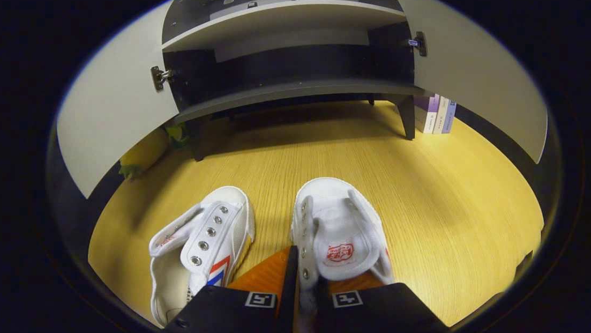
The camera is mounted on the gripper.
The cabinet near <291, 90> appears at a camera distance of 24 centimetres.
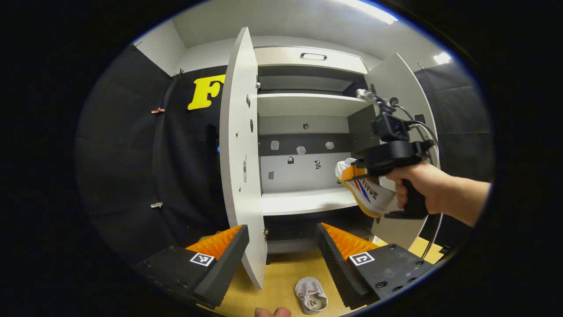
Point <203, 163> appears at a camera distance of 76 centimetres.
